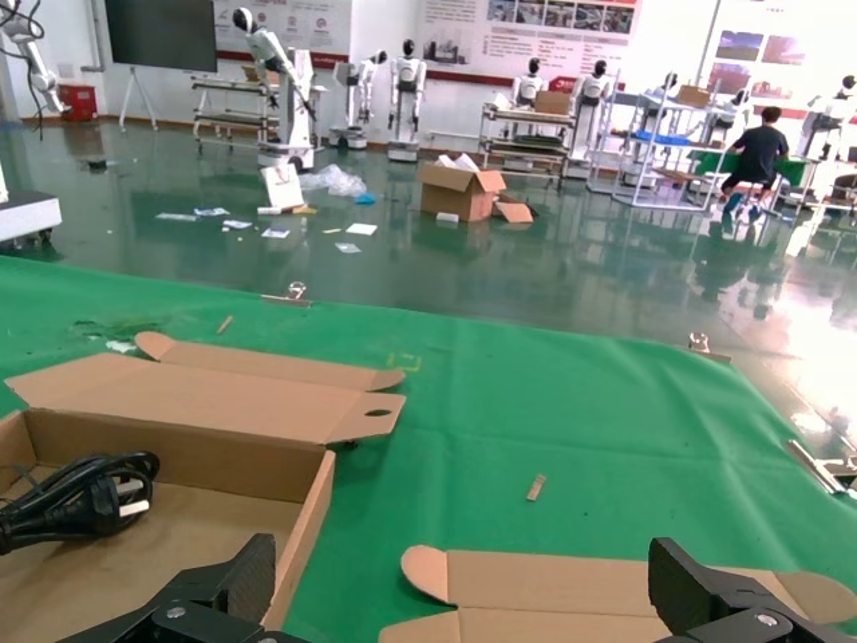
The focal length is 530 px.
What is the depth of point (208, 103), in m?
5.900
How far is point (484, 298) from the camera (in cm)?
289.2
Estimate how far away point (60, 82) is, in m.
5.464
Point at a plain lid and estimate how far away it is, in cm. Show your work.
Location: (185, 354)
Endpoints: (137, 344), (396, 384)
Apparent size = sqrt((396 - 137)**2 + (384 - 344)**2) = 262 px
Real size ~ 28.9 cm
Distance from the camera = focal length * real size / apparent size = 530 * 28.9 / 262 = 58.5 cm
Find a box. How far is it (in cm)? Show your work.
Location: (462, 193)
Endpoints: (422, 190), (492, 197)
Apparent size = sqrt((492 - 422)**2 + (197 - 190)**2) = 70 px
Real size ~ 55.6 cm
Distance from the camera = focal length * real size / apparent size = 530 * 55.6 / 70 = 421.0 cm
